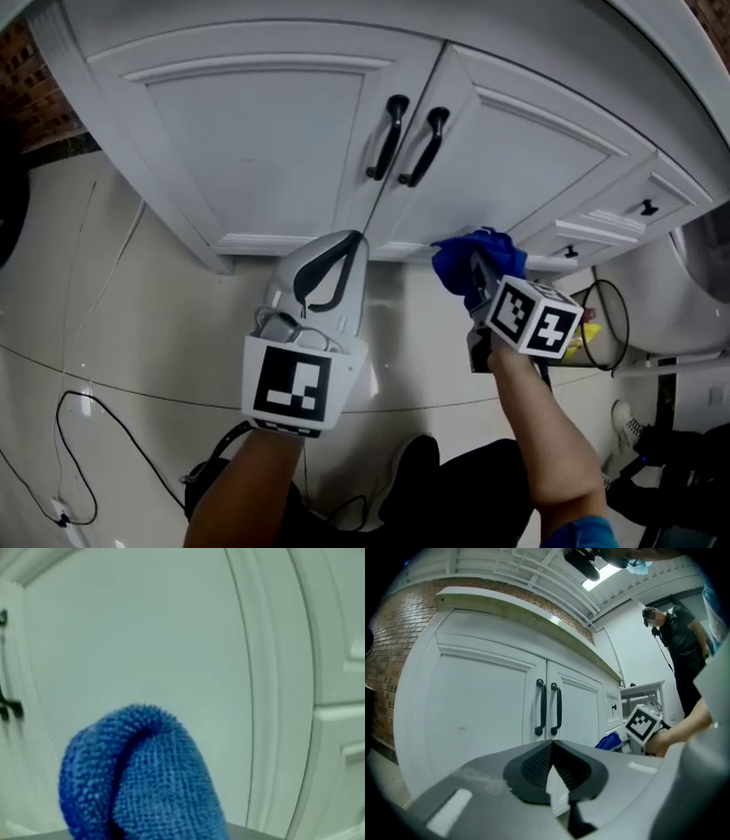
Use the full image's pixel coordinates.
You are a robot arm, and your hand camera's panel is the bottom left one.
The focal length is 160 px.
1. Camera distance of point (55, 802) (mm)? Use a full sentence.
In camera coordinates, point (55, 802) has a depth of 133mm.
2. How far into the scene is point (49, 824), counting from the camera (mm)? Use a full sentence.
Point (49, 824) is at a depth of 141mm.
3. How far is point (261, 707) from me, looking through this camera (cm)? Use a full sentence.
The distance from the camera to point (261, 707) is 11cm.
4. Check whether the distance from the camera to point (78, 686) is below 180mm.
yes
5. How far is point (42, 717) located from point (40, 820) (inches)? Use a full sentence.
The Euclidean distance from point (42, 717) to point (40, 820) measures 8in.
